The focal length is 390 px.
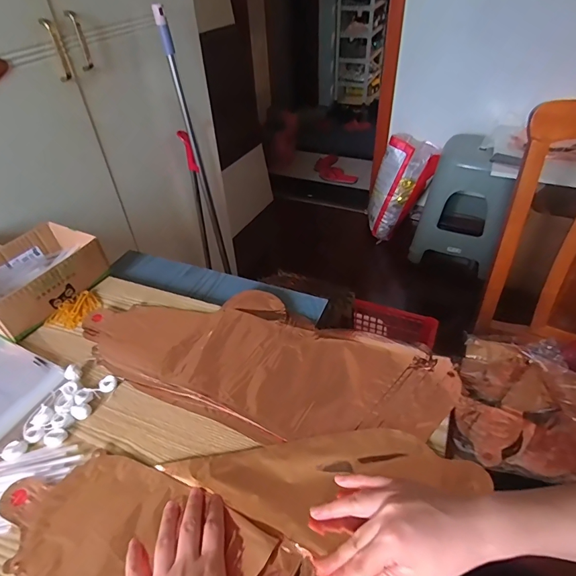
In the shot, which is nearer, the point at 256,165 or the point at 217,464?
the point at 217,464

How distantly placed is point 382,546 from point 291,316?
1.068 ft

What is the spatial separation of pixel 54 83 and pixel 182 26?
1.876 ft

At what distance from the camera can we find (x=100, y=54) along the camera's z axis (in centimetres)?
83.9

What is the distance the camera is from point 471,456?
729 millimetres

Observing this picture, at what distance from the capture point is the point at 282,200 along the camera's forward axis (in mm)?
2451

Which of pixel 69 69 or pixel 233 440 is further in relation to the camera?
pixel 69 69

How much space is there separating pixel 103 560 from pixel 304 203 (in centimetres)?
223.5

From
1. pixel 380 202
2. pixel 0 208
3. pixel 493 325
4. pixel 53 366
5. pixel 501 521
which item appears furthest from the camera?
pixel 380 202

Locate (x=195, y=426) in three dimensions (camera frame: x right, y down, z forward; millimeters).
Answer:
(-107, 160, 450)

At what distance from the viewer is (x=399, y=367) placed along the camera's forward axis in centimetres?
49.8

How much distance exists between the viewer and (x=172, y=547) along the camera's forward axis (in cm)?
33.8

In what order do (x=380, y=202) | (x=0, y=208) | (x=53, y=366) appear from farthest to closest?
1. (x=380, y=202)
2. (x=0, y=208)
3. (x=53, y=366)

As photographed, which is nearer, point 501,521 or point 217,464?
point 501,521

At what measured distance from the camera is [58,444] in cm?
43.6

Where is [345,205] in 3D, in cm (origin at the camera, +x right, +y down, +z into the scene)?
(36.5, -52.4, 248.4)

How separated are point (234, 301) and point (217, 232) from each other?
2.500 feet

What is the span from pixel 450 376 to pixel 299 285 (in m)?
0.527

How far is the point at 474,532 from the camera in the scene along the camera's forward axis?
309 mm

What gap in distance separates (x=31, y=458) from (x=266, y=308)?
1.081 feet

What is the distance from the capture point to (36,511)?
38.6 centimetres

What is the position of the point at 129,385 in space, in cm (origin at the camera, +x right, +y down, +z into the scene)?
(-20.1, 12.3, 49.3)

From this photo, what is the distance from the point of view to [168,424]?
17.86 inches
